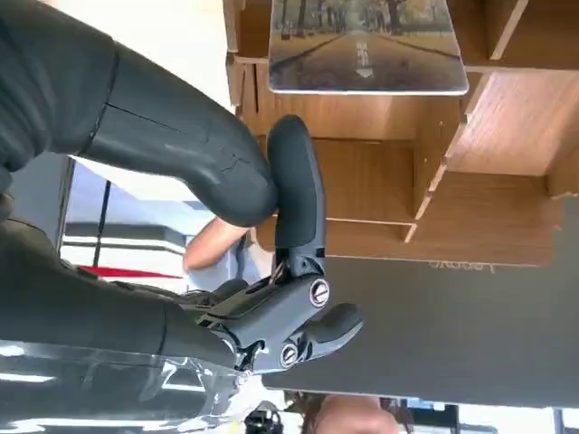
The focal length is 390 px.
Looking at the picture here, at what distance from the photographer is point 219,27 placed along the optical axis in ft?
0.801

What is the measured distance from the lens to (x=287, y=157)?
133 millimetres

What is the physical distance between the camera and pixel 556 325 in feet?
1.104

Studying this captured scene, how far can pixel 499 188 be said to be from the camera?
255mm

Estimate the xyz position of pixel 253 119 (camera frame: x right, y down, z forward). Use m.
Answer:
(-0.021, -0.056, 0.227)

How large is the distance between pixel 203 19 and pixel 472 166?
0.194 metres

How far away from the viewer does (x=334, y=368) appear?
0.325 metres

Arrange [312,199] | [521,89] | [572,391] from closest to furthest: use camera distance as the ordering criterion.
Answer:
[312,199] < [521,89] < [572,391]

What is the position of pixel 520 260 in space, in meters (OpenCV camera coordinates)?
(0.144, 0.027, 0.244)

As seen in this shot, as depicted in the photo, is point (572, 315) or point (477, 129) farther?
point (572, 315)

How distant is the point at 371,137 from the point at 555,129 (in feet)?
0.338

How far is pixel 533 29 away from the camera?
146 mm

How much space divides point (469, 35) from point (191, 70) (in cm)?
20.7

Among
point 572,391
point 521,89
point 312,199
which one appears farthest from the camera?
point 572,391

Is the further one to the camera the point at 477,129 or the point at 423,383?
the point at 423,383

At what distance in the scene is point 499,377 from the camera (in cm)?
31.8

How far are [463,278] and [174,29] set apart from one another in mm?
316

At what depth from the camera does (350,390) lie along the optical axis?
0.317 metres

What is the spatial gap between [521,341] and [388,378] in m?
0.119

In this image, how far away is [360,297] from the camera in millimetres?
357

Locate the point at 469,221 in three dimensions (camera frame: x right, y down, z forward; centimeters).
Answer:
(11.4, 0.3, 24.9)

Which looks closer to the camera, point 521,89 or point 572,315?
point 521,89
